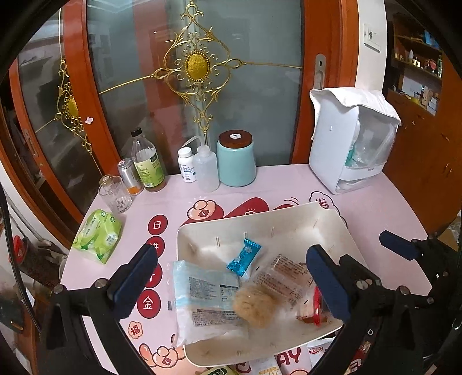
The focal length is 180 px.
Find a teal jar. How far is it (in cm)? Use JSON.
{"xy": [236, 158], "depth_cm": 44.1}
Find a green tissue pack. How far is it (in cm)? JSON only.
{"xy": [98, 235], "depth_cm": 35.0}
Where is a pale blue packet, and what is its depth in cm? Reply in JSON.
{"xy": [202, 291], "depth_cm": 22.6}
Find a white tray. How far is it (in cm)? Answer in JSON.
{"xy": [289, 219], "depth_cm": 35.2}
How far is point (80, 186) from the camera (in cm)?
61.2
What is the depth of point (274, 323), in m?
0.249
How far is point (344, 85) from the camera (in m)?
0.380
